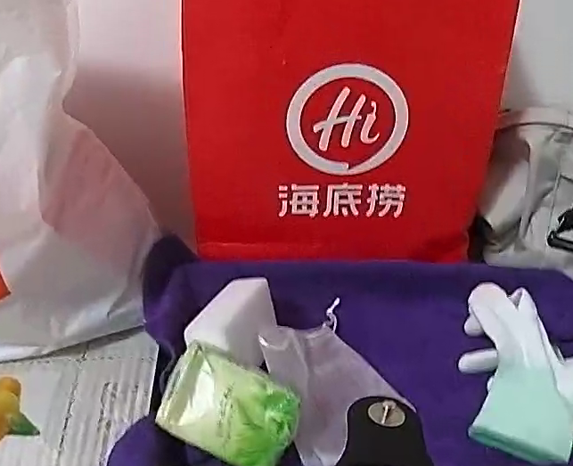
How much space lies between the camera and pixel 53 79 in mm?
294

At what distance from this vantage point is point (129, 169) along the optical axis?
0.514m

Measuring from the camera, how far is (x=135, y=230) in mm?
410

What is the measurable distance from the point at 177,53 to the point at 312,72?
0.161m

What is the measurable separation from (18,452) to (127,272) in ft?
0.503

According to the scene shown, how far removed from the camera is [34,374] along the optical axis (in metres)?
0.382

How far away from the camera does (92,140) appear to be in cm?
36.7

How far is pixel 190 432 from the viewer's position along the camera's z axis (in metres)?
0.293

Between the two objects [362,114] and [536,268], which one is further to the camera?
[536,268]

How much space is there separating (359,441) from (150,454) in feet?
0.638

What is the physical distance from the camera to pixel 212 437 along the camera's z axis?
11.45 inches

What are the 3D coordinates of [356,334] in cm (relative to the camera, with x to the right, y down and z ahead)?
(5.3, 7.8, 41.3)

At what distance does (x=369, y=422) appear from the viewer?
13.4 cm

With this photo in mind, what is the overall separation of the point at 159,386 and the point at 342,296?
0.568 feet

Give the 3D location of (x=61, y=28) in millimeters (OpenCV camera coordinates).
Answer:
(-135, -128, 294)

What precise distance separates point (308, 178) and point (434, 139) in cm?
9.6

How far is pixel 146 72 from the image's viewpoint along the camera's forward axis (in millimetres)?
473

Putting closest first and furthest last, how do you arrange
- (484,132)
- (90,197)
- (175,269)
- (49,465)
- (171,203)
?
(49,465), (90,197), (484,132), (175,269), (171,203)

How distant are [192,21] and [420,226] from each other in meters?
0.236

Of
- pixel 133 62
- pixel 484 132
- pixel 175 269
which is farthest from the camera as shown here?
pixel 133 62

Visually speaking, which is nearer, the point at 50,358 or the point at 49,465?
the point at 49,465

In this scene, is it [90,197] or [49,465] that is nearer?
[49,465]

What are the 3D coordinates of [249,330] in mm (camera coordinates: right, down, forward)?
(-25, 62, 352)
